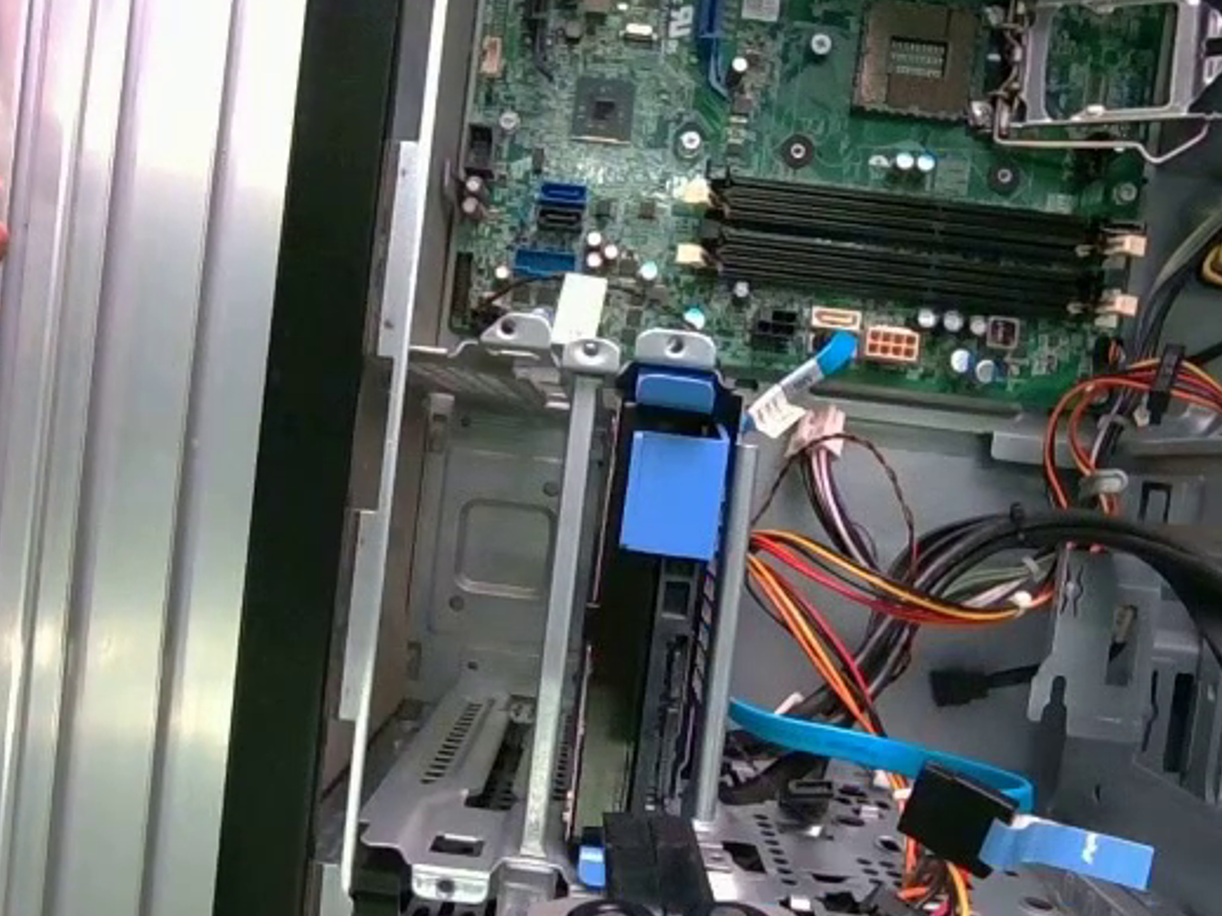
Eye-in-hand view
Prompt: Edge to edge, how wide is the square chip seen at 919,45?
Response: That'd be about 4.0 centimetres.

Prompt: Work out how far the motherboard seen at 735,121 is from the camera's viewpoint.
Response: The camera is 33.5 centimetres from the motherboard seen at 735,121.

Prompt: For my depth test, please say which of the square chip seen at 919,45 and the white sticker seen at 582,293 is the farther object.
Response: The square chip is further away.

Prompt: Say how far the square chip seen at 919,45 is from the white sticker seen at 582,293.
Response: Just about 16.5 centimetres.

